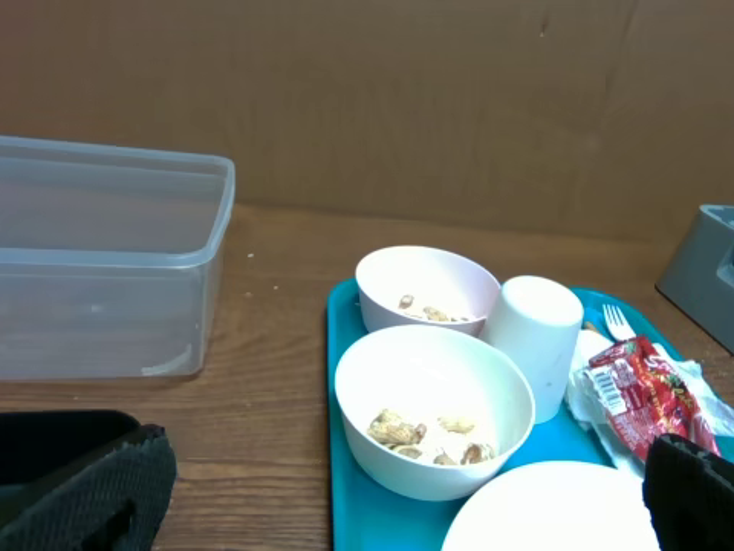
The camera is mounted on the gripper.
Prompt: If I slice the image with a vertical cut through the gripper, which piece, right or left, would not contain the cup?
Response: left

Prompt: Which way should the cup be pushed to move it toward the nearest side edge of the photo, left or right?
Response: right

